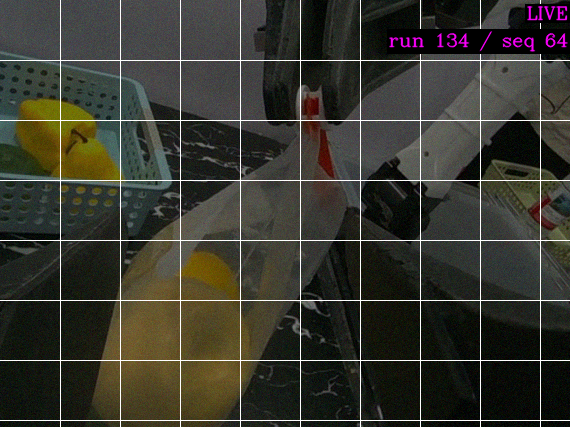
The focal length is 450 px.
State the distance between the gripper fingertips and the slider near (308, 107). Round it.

5 centimeters

